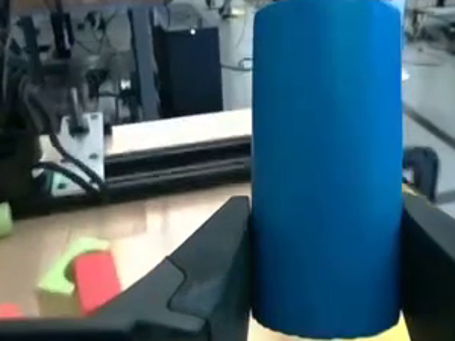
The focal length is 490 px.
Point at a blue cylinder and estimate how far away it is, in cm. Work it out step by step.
Pixel: (326, 97)
Opposite edges: (254, 166), (401, 166)
Size in pixels = 401 - 254 = 147 px
True size ≈ 2.7 cm
Depth = focal length * true size / size in pixels = 490 * 2.7 / 147 = 9.0 cm
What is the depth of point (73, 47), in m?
3.11
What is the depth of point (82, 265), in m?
0.38
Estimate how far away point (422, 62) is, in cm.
347.8
